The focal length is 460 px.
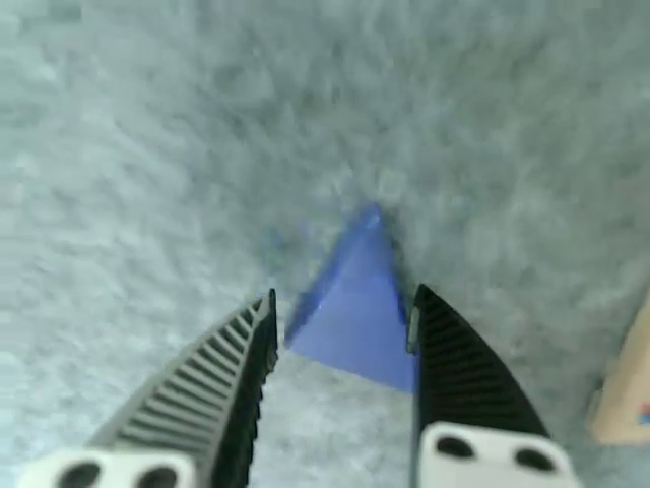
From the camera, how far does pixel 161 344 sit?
14.7 cm

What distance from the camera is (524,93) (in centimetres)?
10.0

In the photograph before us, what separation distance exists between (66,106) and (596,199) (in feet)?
0.43

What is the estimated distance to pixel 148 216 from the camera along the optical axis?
0.12 metres

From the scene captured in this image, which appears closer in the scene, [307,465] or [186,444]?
[186,444]

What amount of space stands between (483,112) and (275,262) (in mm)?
64

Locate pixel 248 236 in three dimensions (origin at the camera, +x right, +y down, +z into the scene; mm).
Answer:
(-18, -3, 121)

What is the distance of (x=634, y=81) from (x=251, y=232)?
9.5 cm

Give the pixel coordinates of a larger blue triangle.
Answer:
(354, 306)

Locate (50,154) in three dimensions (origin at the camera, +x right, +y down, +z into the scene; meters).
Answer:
(-0.065, -0.023, 0.113)

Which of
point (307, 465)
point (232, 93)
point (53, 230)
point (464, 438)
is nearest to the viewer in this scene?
point (464, 438)

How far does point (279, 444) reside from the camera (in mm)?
172

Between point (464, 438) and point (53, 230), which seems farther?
point (53, 230)

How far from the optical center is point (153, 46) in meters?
0.10

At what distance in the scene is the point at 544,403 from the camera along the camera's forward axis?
166 millimetres

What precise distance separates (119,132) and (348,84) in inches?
2.14

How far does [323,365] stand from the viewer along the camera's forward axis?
0.15 metres

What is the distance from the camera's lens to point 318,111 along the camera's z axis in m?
0.10
